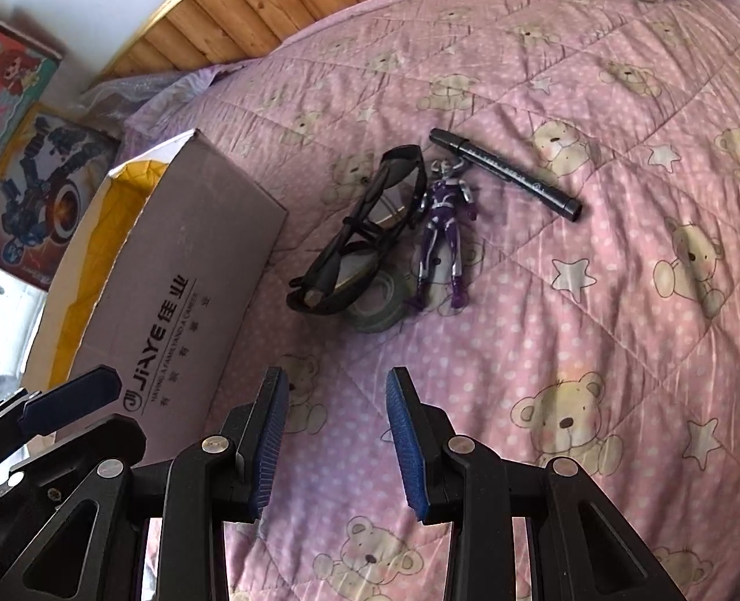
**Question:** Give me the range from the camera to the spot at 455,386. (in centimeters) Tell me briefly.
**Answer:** Seen from the camera, the spot at 455,386 lies at a depth of 19.1 cm.

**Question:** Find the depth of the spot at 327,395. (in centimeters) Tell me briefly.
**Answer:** The camera is separated from the spot at 327,395 by 22.4 cm.

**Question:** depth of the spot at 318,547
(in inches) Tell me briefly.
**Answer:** Along the camera's viewing axis, the spot at 318,547 is 7.1 in out.

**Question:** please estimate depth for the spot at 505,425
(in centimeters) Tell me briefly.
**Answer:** Along the camera's viewing axis, the spot at 505,425 is 17.0 cm out.

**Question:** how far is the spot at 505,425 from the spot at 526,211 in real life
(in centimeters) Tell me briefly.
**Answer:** As the crow flies, the spot at 526,211 to the spot at 505,425 is 13.2 cm.

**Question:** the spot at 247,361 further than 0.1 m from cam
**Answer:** yep

